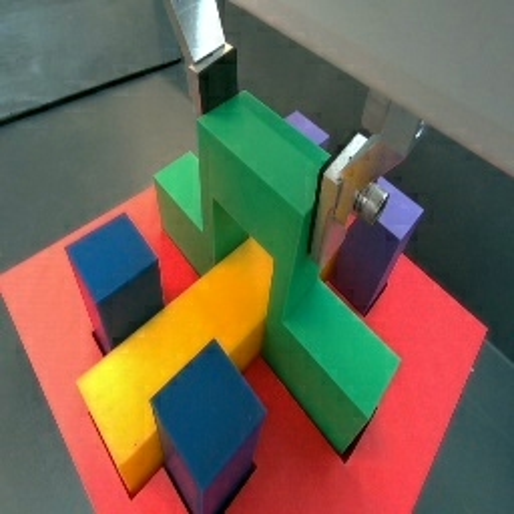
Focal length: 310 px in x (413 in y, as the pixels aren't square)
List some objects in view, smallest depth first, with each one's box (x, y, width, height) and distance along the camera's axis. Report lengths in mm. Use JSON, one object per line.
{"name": "blue rectangular block", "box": [151, 341, 114, 173], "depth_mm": 108}
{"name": "blue rectangular block", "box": [66, 215, 97, 138], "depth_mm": 135}
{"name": "yellow rectangular block", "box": [78, 239, 195, 255], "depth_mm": 167}
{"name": "purple rectangular block", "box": [329, 179, 95, 134], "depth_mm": 188}
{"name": "red square board", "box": [0, 189, 486, 325], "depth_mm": 205}
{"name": "purple rectangular block", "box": [285, 110, 44, 39], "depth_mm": 213}

